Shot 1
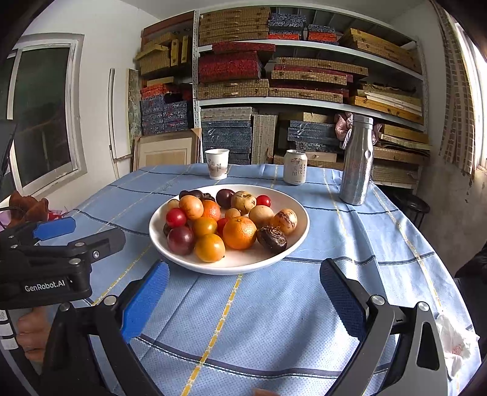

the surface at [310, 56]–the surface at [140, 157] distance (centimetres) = 173.1
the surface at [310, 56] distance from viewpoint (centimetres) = 122.6
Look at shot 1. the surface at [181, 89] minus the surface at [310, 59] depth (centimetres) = 49.3
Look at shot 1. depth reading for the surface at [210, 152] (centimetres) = 55.2
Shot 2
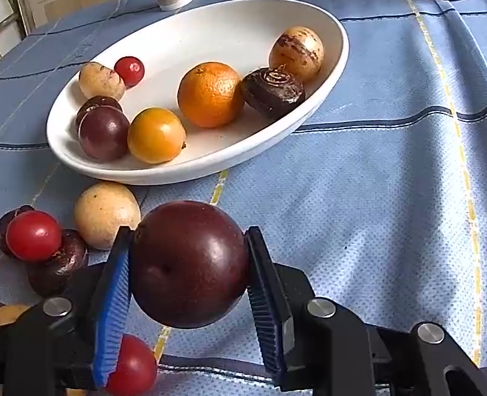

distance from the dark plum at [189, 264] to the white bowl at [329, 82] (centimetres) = 16.1
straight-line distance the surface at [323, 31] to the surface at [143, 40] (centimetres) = 19.5
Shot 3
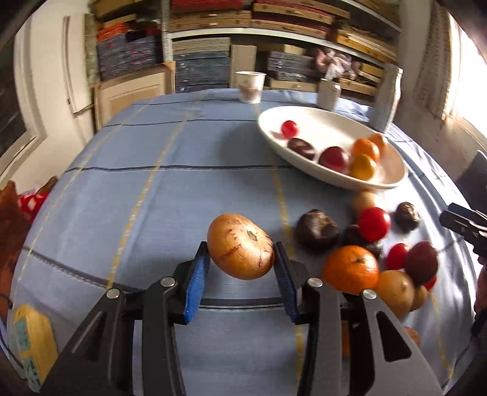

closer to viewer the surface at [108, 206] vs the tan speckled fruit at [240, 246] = tan speckled fruit at [240, 246]
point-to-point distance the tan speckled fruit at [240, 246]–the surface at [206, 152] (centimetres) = 19.3
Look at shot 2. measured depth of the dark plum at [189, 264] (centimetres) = 10.0
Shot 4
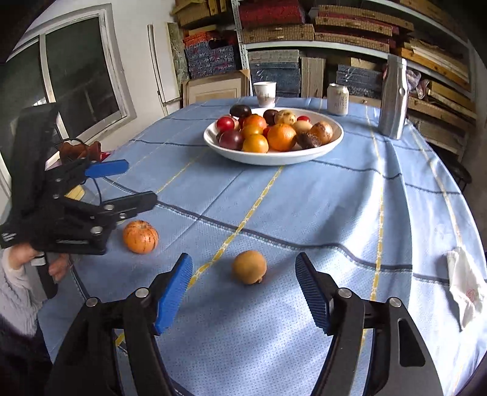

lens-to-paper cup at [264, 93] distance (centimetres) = 50.4
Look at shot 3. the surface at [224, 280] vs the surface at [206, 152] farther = surface at [206, 152]
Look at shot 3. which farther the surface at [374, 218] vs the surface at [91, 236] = surface at [91, 236]
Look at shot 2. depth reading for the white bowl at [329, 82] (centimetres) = 21.7
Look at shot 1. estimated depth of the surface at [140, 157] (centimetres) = 144.2
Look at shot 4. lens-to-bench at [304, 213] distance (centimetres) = 20.3
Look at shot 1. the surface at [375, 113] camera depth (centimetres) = 103.1
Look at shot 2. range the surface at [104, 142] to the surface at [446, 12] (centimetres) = 34.7
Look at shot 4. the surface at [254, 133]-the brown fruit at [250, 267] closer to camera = brown fruit at [250, 267]
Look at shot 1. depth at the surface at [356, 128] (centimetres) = 35.1
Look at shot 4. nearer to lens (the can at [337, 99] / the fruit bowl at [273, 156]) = fruit bowl
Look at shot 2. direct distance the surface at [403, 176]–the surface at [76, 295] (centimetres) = 18.5
